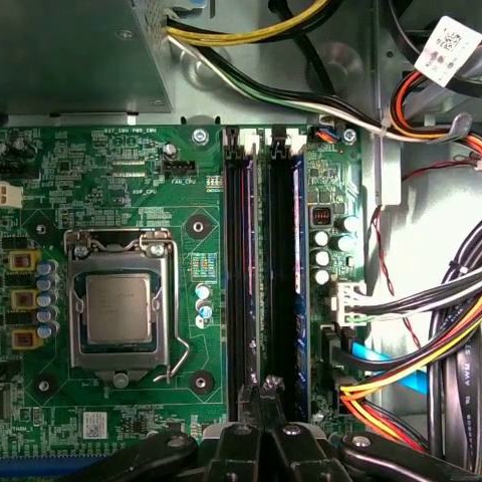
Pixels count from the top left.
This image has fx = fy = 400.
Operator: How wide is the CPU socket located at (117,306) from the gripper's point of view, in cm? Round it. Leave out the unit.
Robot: 5
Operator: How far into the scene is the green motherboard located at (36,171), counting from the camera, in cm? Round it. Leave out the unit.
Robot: 19
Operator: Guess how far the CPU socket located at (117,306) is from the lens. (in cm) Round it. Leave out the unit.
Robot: 19
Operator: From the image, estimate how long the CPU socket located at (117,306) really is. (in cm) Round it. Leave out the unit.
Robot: 7
